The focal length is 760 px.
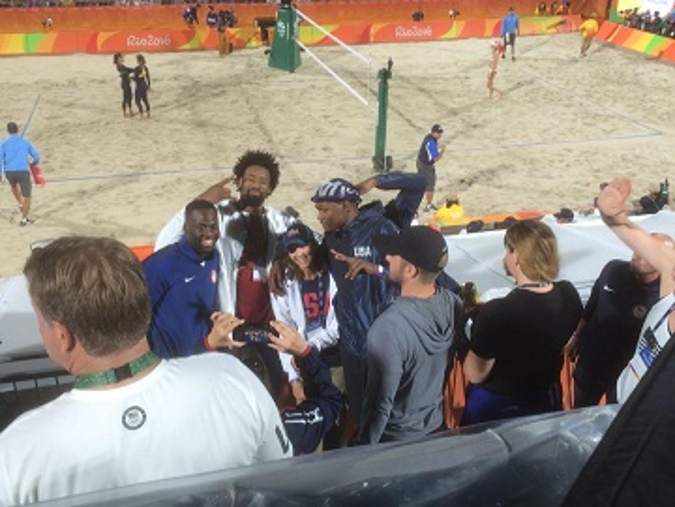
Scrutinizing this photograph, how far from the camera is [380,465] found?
4.84 feet

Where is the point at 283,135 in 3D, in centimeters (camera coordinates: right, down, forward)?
(-118, -258, 1662)

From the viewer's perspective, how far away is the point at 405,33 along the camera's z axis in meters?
26.1

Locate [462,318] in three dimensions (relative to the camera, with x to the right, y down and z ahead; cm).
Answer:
(59, 31, 361)

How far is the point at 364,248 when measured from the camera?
4.45 metres

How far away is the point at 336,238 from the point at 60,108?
15588 millimetres

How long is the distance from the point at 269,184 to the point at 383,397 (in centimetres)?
220

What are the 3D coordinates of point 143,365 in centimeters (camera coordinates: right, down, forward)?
(-50, 29, 194)

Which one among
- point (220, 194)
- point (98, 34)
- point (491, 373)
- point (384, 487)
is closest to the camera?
point (384, 487)

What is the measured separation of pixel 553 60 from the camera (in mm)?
23641

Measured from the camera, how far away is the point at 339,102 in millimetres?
19062

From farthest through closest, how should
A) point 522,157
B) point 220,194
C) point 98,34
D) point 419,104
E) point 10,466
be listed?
point 98,34
point 419,104
point 522,157
point 220,194
point 10,466

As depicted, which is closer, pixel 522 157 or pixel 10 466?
pixel 10 466

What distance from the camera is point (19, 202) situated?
12.2 metres

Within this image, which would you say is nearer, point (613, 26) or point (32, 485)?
point (32, 485)

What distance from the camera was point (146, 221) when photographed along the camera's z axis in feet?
40.4

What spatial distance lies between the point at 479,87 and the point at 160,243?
56.0 ft

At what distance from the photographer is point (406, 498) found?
55.6 inches

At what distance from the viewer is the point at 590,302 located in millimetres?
4059

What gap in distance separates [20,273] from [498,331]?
8.51 m

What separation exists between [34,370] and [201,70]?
1909cm

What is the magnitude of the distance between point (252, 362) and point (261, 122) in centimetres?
1420
